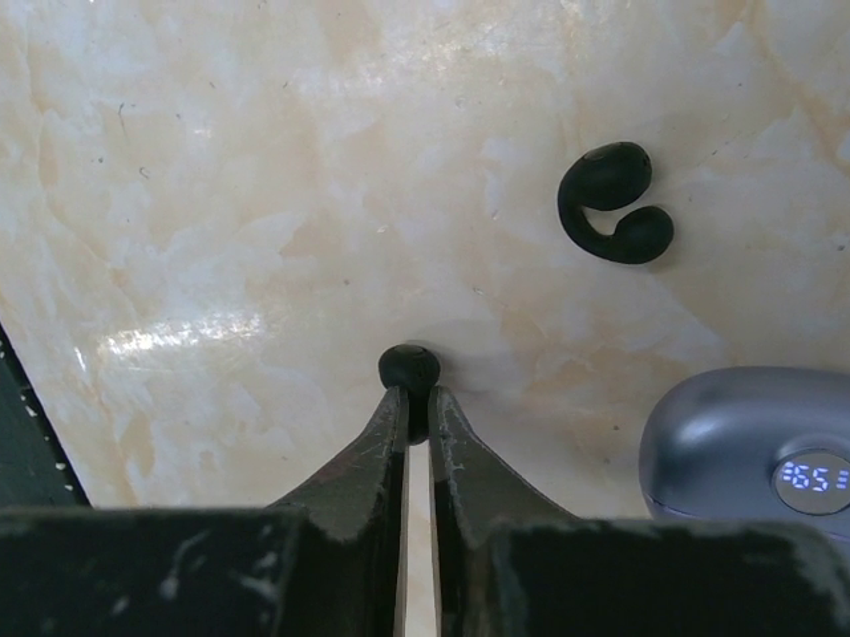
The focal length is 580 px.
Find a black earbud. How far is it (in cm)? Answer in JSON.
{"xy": [607, 179], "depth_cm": 11.7}
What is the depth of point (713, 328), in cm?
13.3
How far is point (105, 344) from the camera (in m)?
0.199
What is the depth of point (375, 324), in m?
0.162
